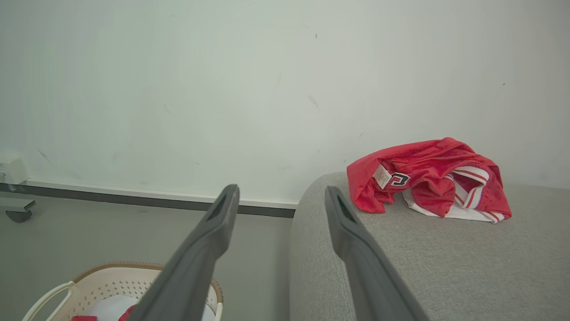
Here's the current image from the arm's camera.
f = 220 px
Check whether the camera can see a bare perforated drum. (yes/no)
No
How much distance separates the camera from the spot at (376, 149)? (in cm)
69.1 centimetres
Distance of the spot at (411, 235) from the lens? (in cm)
28.9 centimetres
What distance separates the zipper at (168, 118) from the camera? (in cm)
No zipper in this image
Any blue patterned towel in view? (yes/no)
No
